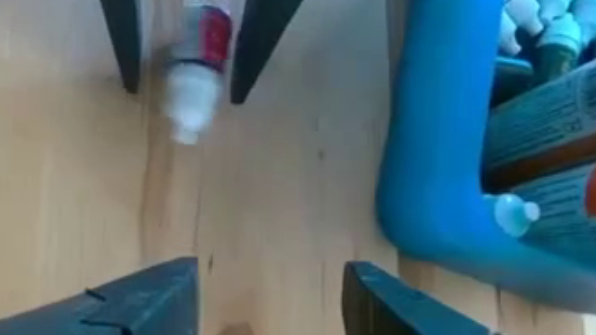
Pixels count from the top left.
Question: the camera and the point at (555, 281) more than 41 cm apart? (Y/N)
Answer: N

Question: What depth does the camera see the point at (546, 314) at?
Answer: 25.0 cm

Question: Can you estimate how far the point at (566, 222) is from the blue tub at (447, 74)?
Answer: 6.0 cm

